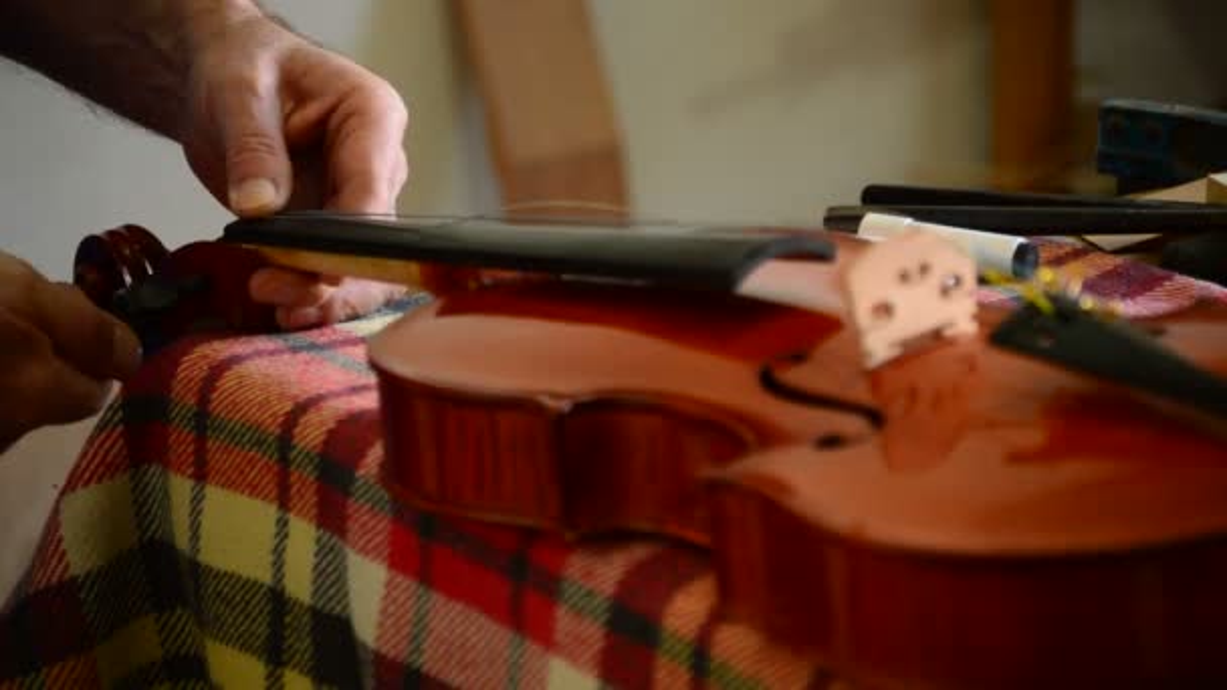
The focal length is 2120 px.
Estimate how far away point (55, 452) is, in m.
1.019
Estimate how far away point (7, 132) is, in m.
1.100
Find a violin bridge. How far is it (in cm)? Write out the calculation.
Location: (909, 295)
Opposite edges: (854, 325), (971, 259)
Span in the image = sqrt((971 - 854)^2 + (325 - 259)^2) = 134 px
Real span ≈ 3.7 cm
Depth = focal length * real span / span in the image = 2120 * 3.7 / 134 = 58.5 cm
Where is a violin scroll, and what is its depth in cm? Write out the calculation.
Location: (170, 285)
Opposite edges: (73, 265), (271, 307)
Span in the image = sqrt((271 - 73)^2 + (307 - 265)^2) = 202 px
Real span ≈ 7.5 cm
Depth = focal length * real span / span in the image = 2120 * 7.5 / 202 = 78.7 cm
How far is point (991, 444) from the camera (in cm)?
53.2
